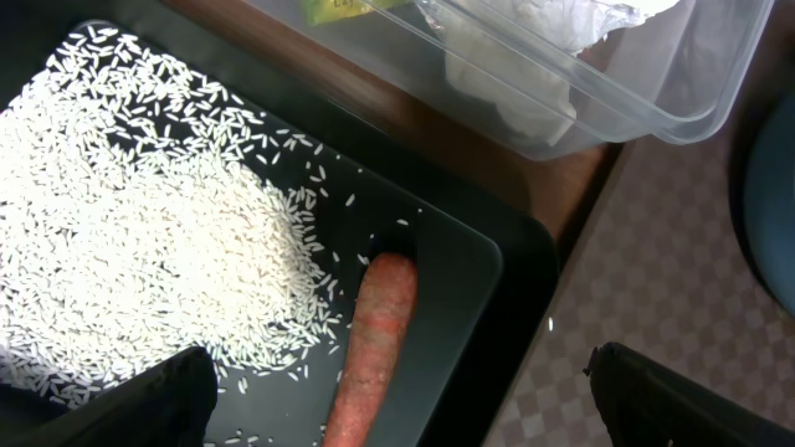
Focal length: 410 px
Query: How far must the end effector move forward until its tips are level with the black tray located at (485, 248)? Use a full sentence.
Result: Along the tool axis, the black tray located at (485, 248) sits beyond the tool tip by 5 inches.
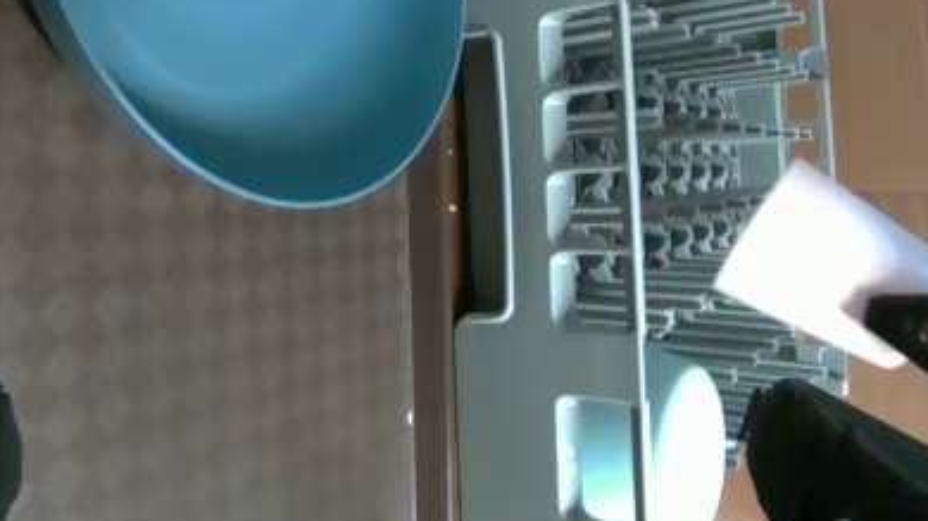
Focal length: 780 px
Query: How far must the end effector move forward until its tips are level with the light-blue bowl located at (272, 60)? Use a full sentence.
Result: Along the tool axis, the light-blue bowl located at (272, 60) sits beyond the tool tip by 9 inches.
